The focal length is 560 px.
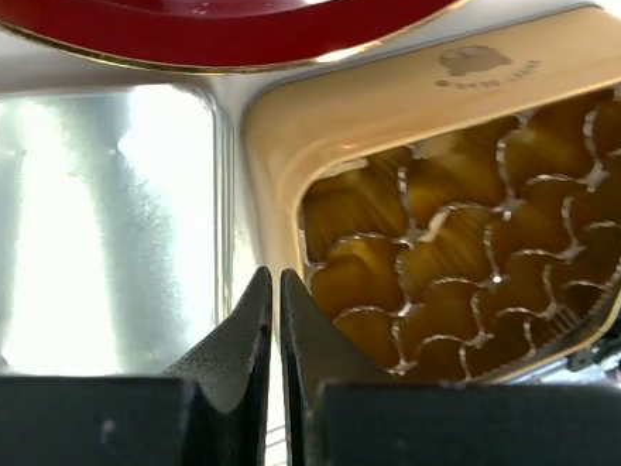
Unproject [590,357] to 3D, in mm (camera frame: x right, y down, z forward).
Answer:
(228, 101, 463)

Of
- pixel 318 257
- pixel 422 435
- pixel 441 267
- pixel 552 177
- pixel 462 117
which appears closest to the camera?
pixel 422 435

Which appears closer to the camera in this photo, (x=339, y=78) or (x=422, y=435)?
(x=422, y=435)

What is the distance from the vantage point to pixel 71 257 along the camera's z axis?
0.734ft

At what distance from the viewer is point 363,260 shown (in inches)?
9.97

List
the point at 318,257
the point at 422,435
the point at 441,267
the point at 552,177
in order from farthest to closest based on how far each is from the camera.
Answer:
the point at 441,267 → the point at 552,177 → the point at 318,257 → the point at 422,435

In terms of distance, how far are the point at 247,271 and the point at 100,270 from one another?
0.069 meters

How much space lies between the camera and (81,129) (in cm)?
19.2

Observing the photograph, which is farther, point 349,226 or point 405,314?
point 405,314

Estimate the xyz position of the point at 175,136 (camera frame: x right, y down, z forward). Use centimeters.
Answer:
(-5.2, -3.7, 20.8)

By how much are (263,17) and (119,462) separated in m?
0.178

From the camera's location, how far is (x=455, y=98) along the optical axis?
19.4 centimetres

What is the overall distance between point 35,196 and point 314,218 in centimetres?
10.6

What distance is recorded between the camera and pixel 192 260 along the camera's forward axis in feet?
0.821

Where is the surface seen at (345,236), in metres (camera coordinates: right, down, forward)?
(0.013, 0.001, 0.214)

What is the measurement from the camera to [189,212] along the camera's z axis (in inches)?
9.16

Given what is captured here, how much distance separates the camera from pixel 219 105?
208 mm

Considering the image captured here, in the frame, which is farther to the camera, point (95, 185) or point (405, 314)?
point (405, 314)

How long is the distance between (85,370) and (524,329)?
0.775 feet

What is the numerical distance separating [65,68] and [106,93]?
1.6 centimetres

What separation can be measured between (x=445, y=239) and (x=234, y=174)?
104 mm

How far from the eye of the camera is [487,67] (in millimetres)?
209

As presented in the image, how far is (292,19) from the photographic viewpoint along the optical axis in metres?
0.189
